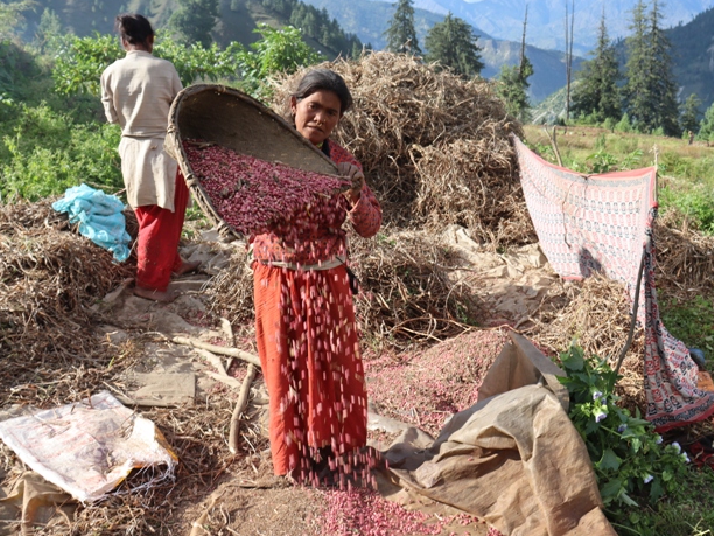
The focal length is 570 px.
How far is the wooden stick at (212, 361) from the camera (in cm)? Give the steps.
Endpoints: (196, 347), (227, 374)
Actual span ≈ 24.3 cm
Span in the image = √((227 - 196)² + (374 - 347)²) = 41 px
Distance from the camera = focal length · actual span / span in the image = 570 · 24.3 / 41 = 337.8 cm
